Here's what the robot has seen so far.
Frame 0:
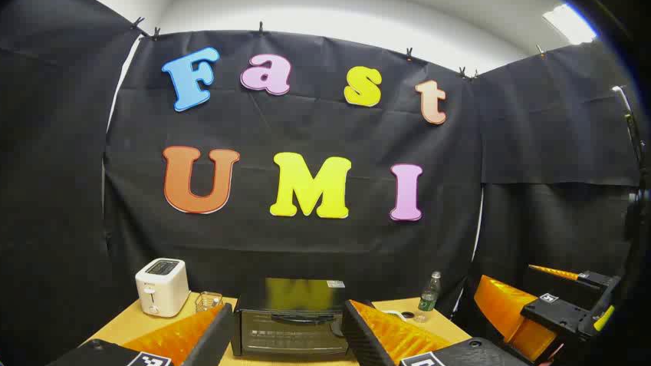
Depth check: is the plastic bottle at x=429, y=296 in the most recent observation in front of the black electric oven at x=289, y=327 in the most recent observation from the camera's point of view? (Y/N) N.
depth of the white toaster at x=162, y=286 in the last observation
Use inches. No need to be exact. It's 20 in away.
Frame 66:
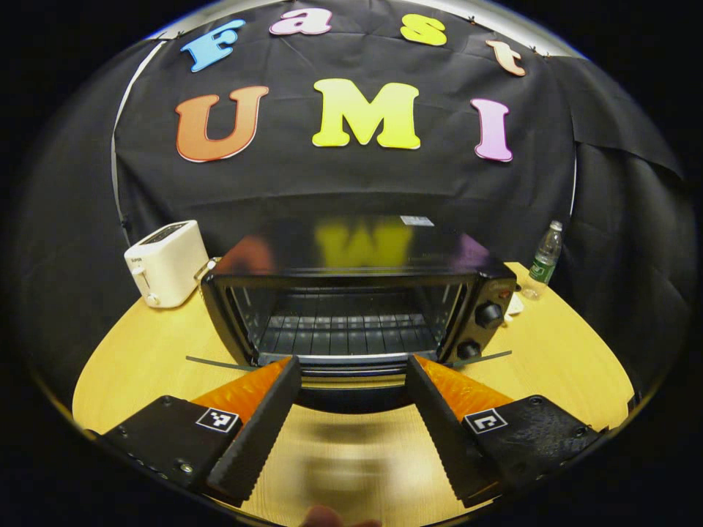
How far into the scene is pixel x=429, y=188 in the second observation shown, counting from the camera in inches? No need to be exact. 26 in or so.
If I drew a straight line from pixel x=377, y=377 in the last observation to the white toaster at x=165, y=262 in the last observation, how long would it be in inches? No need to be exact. Somewhere around 18 in.
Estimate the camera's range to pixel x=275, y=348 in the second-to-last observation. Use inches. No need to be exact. Roughly 17 in from the viewpoint.
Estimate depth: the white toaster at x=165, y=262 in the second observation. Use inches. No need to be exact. I'd estimate 14 in.
